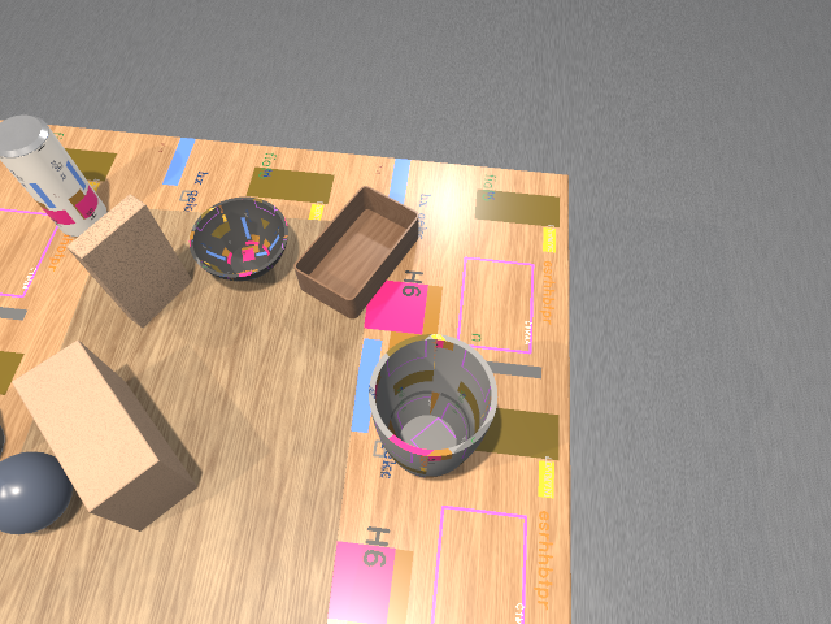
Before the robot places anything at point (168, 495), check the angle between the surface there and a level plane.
About 90°

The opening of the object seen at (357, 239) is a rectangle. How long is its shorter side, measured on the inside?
About 70mm

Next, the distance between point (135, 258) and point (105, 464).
About 193mm

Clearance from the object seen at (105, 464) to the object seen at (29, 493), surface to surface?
About 15mm

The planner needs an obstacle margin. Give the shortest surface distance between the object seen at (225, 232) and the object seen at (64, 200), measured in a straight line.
About 126mm

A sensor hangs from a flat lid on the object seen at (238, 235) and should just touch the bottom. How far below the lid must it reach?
About 45mm

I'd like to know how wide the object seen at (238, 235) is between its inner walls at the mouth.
About 92mm

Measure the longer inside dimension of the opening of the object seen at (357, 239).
About 124mm

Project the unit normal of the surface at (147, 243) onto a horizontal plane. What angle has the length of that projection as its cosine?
About 0°

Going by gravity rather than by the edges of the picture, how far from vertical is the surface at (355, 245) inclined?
About 90°

